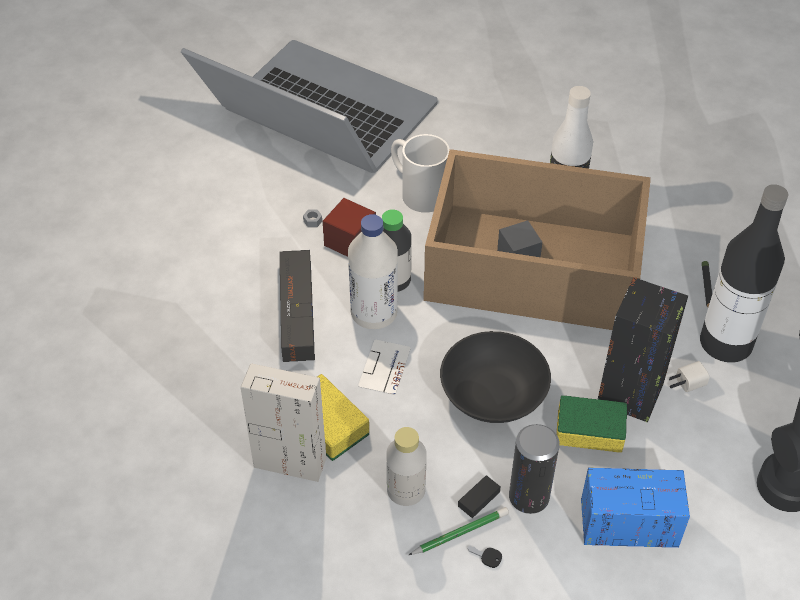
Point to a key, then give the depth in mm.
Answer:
[488, 556], 1545 mm

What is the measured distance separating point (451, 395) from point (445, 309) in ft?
0.57

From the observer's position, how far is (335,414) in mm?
1643

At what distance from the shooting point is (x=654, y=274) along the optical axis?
6.070 ft

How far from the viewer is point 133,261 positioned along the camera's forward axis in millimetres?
1865

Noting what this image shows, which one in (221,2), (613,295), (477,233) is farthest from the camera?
(221,2)

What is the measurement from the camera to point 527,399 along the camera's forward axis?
169.2cm

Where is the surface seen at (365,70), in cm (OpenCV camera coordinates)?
(-6.0, -39.7, 213.3)

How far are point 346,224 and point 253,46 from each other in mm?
524

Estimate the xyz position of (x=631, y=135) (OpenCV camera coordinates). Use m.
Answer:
(0.384, -0.273, 2.046)

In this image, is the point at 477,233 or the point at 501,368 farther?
the point at 477,233

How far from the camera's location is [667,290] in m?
1.58

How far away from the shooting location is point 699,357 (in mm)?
1750

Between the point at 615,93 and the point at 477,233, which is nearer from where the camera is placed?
the point at 477,233

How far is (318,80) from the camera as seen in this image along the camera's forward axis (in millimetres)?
2116

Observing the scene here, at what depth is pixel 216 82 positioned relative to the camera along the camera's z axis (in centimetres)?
196.4

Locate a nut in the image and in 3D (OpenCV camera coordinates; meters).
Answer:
(312, 221), at (-0.135, -0.121, 1.900)

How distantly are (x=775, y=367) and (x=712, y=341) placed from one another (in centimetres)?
9.8

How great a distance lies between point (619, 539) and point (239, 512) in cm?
48.4
